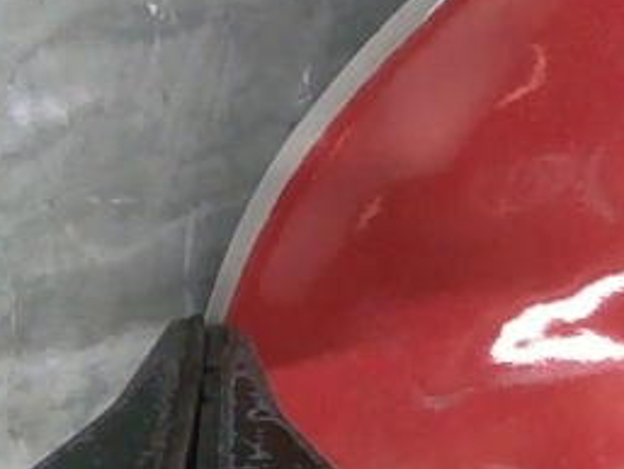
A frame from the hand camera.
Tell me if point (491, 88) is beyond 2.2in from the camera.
yes
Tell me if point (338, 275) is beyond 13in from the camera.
no
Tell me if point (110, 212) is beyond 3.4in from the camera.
yes
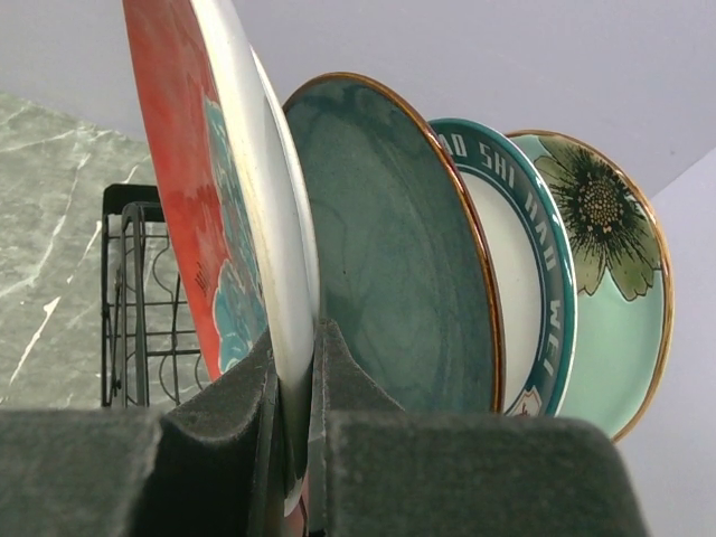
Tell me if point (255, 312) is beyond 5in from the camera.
yes
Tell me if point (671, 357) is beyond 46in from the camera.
no
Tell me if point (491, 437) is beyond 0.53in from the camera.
yes
